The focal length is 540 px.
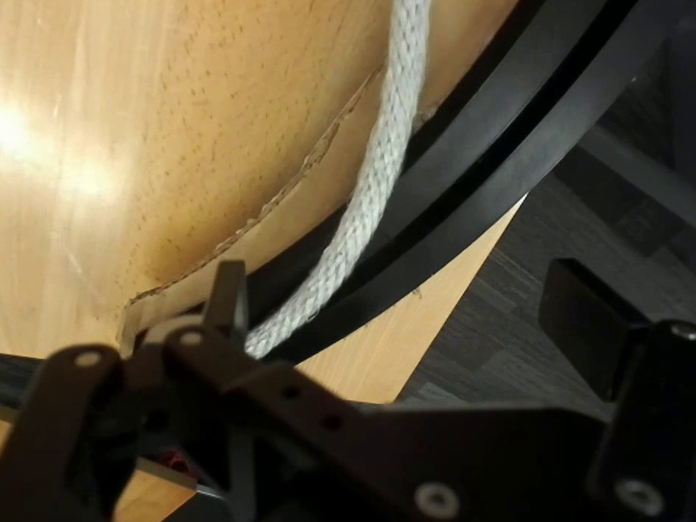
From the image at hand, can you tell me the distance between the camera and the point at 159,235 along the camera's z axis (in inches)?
14.11

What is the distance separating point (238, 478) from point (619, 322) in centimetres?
9.3

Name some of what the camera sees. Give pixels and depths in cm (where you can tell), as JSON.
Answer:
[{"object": "rope", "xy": [383, 157]}, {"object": "platform", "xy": [497, 134], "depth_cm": 31.3}]

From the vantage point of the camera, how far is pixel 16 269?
13.75 inches

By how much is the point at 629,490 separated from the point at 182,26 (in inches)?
11.83

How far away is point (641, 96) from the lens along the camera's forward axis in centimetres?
134.3

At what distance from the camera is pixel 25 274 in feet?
1.155

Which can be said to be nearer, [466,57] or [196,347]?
[196,347]

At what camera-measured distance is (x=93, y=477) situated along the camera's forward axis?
7.5 centimetres

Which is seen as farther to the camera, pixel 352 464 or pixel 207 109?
pixel 207 109

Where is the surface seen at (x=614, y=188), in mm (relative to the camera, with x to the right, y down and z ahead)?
(668, -182, 1416)

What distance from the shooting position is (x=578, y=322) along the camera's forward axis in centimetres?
14.6

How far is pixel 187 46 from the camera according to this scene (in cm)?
29.9

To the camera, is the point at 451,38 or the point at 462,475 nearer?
the point at 462,475

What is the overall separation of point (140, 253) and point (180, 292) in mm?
50

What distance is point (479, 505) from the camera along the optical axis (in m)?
0.076

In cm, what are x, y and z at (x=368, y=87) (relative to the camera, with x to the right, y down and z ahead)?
(1.1, -9.5, 29.8)

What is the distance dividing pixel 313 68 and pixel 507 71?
10.9cm
